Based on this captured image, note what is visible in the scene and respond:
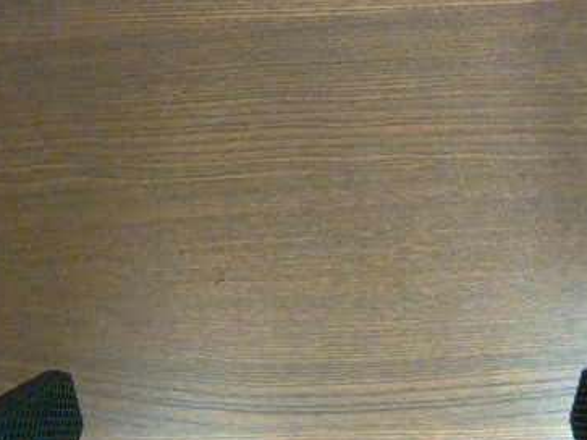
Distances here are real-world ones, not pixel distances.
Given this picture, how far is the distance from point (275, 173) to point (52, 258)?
167mm

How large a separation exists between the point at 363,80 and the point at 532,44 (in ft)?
0.374

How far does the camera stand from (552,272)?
0.333 m

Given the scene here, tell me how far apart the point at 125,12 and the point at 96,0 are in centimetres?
2.3

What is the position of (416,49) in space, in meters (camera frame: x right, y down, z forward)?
(0.082, -0.114, 0.342)

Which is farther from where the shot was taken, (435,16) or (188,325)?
(188,325)

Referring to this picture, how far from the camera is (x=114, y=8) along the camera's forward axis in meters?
0.369

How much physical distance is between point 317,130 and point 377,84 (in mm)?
50

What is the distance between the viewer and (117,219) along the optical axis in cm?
37.1

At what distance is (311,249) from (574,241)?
0.173 meters

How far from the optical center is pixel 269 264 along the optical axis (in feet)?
1.173

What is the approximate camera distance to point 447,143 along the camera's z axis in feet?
1.117

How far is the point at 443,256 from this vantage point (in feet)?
1.122

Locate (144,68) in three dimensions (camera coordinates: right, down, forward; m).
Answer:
(-0.102, -0.104, 0.367)

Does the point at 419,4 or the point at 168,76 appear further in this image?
the point at 168,76

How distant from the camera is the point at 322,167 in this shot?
1.154 feet

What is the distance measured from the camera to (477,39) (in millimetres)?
337

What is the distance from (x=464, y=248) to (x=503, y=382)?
0.092 metres

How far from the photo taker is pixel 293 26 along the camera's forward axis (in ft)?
1.158

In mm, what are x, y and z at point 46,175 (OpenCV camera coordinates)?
(-172, -31, 377)
